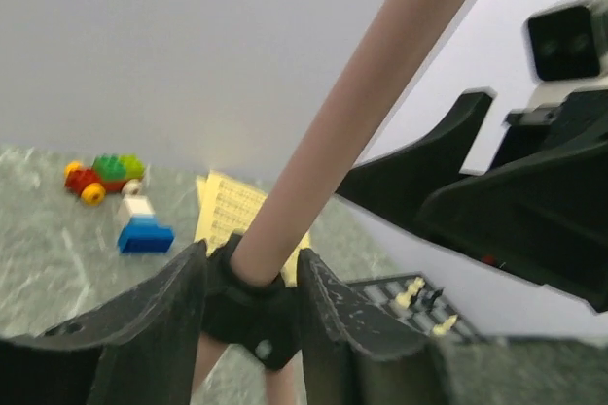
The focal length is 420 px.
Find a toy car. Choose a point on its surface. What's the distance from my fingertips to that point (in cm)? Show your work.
Where the fingertips would meet: at (252, 254), depth ≈ 14.9 cm
Toy car: at (114, 175), depth ≈ 57.3 cm
Forward = object depth - fingertip depth = 57.3 - 14.9 = 42.4 cm
Right of the fingertips ≈ -20.6 cm
Down from the fingertips ≈ -5.8 cm
Distance = √(forward² + right² + down²) = √(42.4² + (-20.6)² + (-5.8)²) = 47.5 cm
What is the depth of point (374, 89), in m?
0.130
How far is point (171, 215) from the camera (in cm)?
63.3
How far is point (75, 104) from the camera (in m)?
0.591
